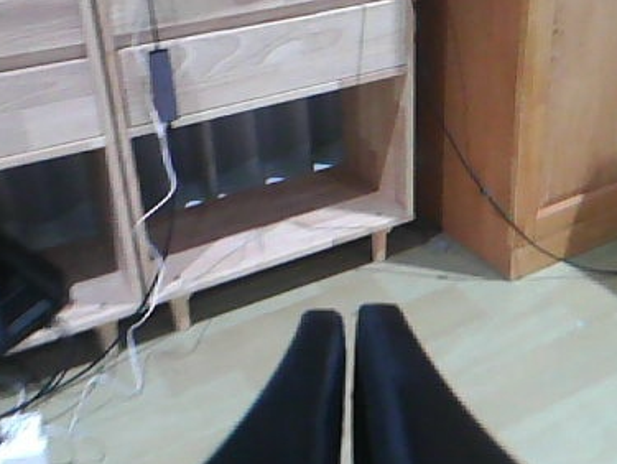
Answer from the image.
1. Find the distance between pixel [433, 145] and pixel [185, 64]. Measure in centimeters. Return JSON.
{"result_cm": 69}
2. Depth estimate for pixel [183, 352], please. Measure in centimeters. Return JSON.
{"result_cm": 152}
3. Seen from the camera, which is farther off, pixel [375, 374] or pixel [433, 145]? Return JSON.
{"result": "pixel [433, 145]"}
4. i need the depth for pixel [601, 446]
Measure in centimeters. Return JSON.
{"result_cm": 132}
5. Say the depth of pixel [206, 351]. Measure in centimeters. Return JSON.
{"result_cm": 152}
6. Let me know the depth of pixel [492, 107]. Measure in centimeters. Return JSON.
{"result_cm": 156}
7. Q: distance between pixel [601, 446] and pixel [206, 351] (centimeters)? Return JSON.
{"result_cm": 69}
